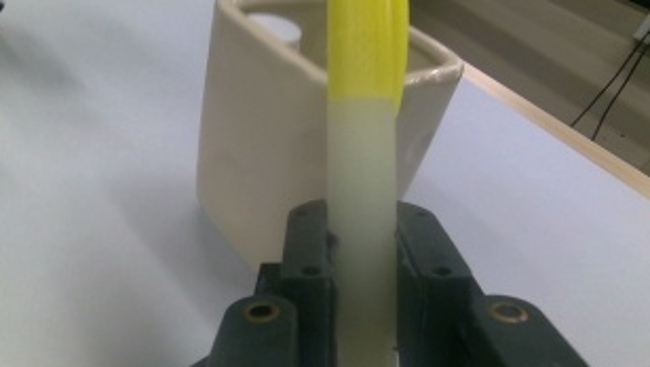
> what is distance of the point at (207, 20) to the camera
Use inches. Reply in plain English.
Somewhere near 16 inches.
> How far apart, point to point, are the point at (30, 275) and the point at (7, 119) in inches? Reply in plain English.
They're about 4 inches apart.
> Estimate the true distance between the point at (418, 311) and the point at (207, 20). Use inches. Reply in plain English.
approx 16 inches
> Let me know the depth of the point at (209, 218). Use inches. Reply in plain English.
Its depth is about 9 inches.
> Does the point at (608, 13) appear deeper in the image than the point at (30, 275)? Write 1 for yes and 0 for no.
1
